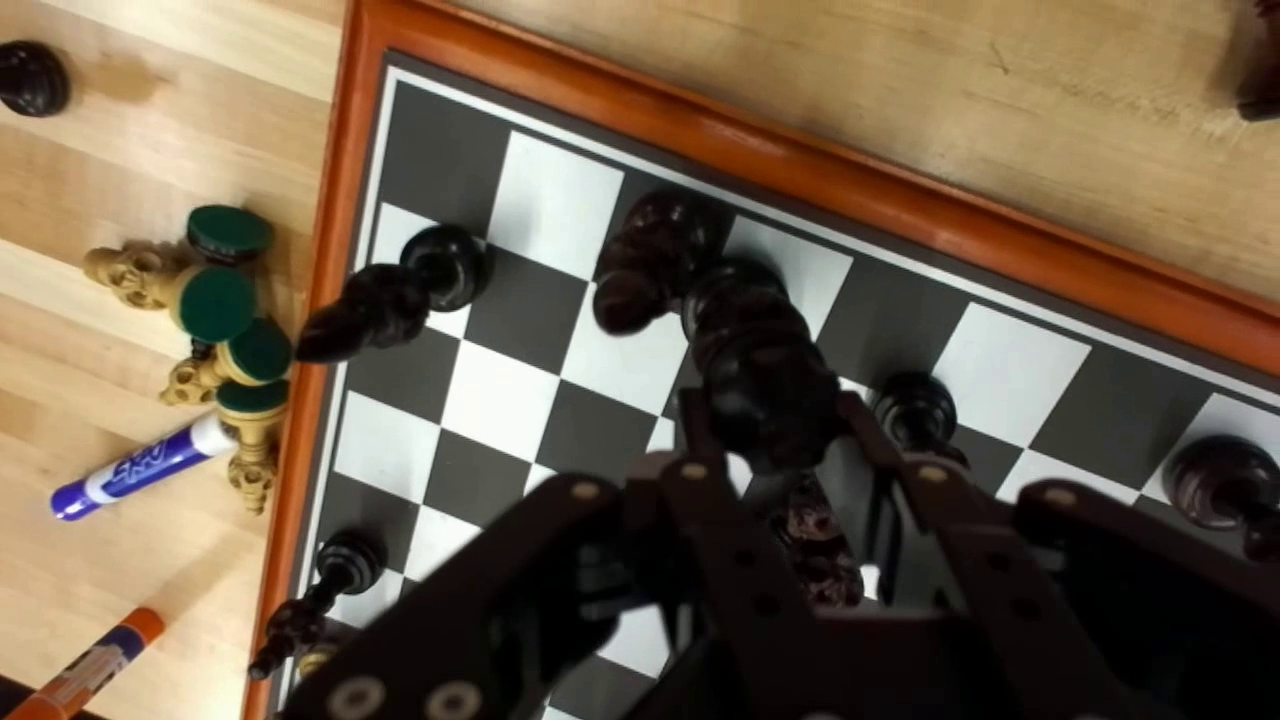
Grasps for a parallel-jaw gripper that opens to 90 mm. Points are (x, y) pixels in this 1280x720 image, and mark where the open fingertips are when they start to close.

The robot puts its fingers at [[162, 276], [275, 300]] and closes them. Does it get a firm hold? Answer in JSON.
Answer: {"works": true}

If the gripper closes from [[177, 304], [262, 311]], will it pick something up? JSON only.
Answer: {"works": true}

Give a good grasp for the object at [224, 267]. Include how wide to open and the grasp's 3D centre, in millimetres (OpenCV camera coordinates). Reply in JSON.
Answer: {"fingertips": [[161, 310], [282, 294]], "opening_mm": 55, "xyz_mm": [-160, -22, 279]}

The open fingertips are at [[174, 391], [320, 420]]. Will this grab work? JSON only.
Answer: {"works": true}

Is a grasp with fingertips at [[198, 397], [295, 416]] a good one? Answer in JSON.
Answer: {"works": true}

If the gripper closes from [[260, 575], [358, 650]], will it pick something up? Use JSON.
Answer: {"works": true}

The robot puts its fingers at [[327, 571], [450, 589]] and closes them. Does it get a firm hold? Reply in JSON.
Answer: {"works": false, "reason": "misses"}

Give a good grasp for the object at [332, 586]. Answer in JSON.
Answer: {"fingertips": [[242, 557], [376, 665]]}

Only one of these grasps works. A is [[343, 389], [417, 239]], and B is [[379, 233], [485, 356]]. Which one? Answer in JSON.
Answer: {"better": "A", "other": "misses"}

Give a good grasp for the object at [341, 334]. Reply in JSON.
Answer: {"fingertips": [[343, 378], [408, 245]]}

